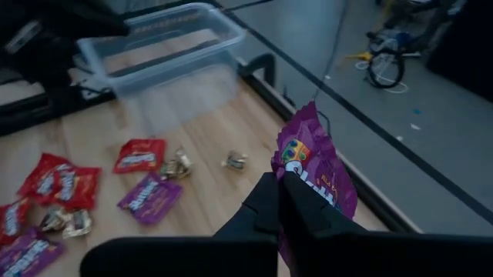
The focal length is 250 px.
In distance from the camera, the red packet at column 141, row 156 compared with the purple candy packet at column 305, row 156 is farther.
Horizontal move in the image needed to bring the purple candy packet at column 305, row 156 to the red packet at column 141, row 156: left.
